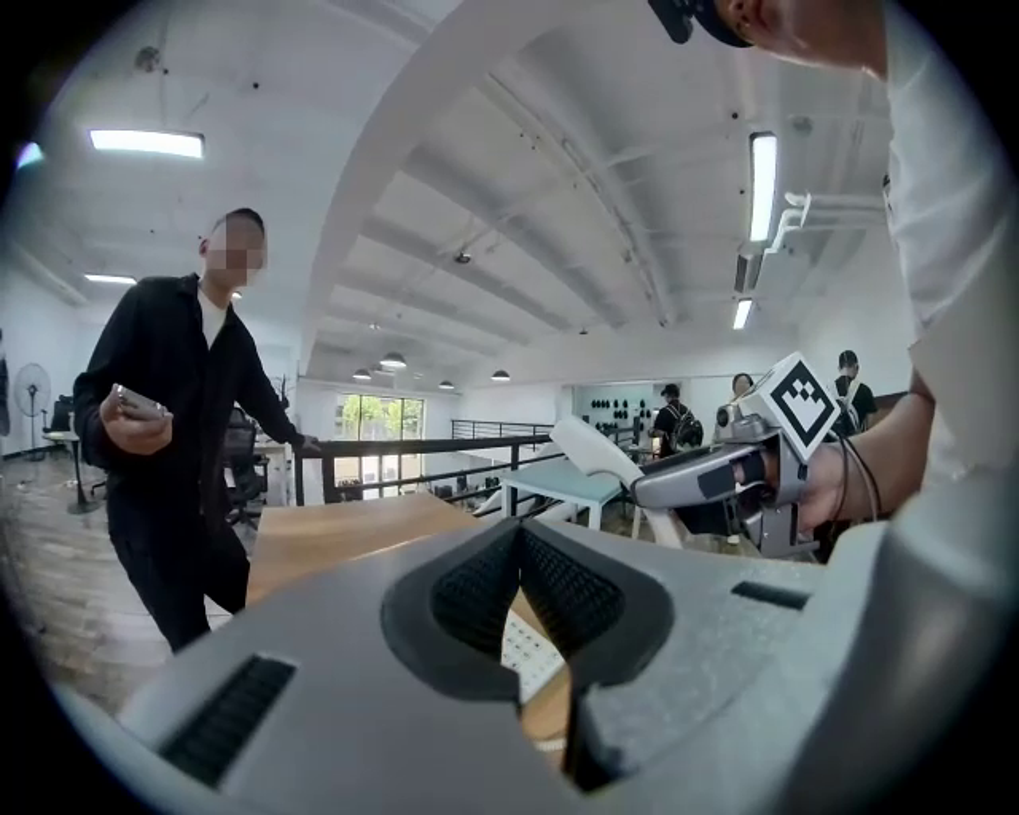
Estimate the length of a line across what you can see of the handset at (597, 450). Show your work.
Physical span ≈ 3.6 cm
Opposite edges: (581, 471), (607, 439)
Span in pixels = √((607 - 581)² + (471 - 439)²) = 41 px
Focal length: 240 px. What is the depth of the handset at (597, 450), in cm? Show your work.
Distance from the camera = focal length · physical span / span in pixels = 240 · 3.6 / 41 = 21.1 cm
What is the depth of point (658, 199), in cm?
184.7
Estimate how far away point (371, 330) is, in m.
5.463
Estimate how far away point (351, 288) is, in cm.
365.0
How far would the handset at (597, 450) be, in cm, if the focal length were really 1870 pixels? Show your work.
Distance from the camera = focal length · physical span / span in pixels = 1870 · 3.6 / 41 = 164.2 cm
